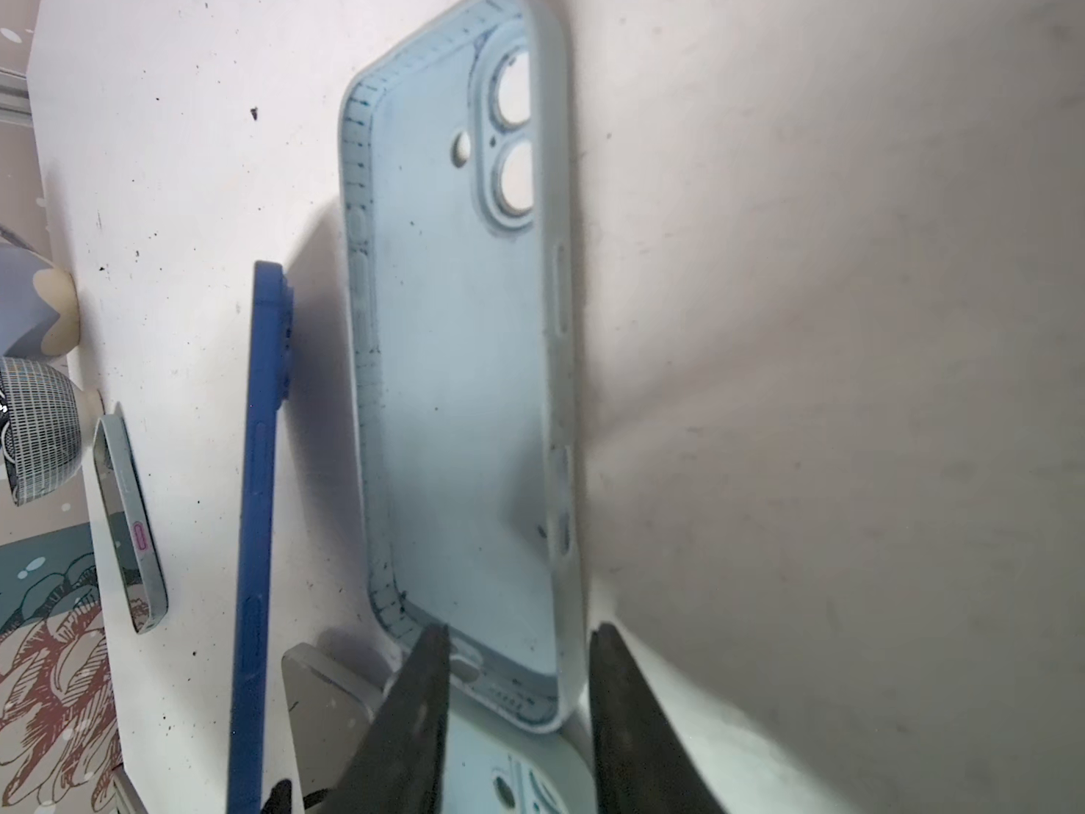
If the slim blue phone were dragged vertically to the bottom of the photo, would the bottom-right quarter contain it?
No
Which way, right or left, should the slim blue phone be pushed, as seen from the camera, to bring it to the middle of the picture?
Right
